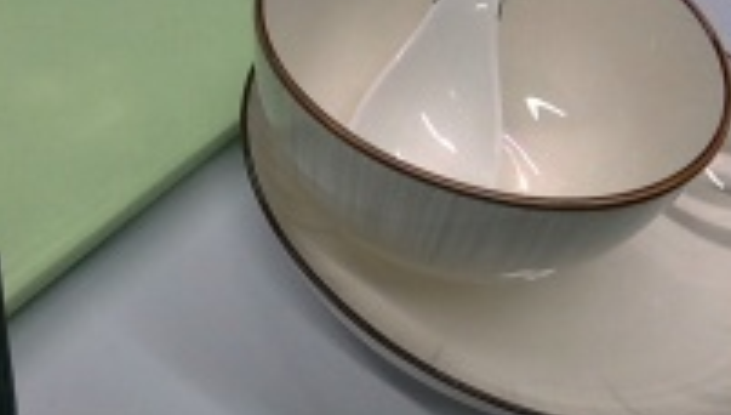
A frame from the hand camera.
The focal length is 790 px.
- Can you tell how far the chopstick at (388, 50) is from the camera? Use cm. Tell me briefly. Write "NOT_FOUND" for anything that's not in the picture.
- NOT_FOUND
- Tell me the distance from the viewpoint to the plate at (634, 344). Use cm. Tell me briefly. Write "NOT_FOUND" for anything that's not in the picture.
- Relative to the camera, the plate at (634, 344) sits at a depth of 22.3 centimetres.
